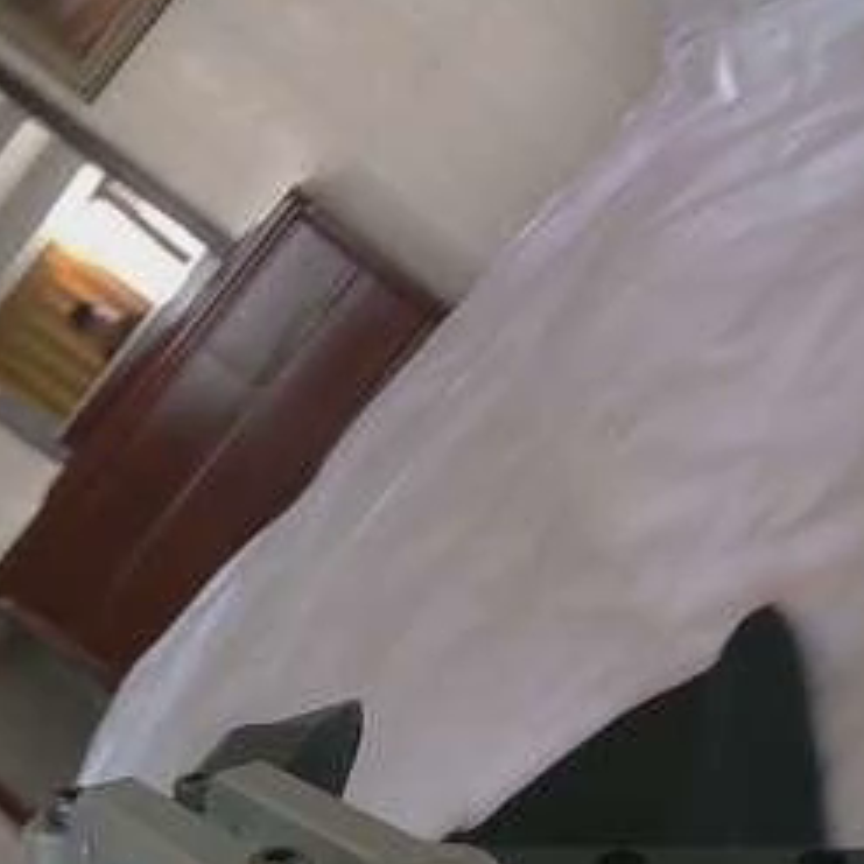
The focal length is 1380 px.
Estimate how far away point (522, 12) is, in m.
3.366
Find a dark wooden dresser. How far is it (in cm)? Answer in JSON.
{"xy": [197, 442], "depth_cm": 299.1}
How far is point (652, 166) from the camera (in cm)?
106.5
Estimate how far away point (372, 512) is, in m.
1.071
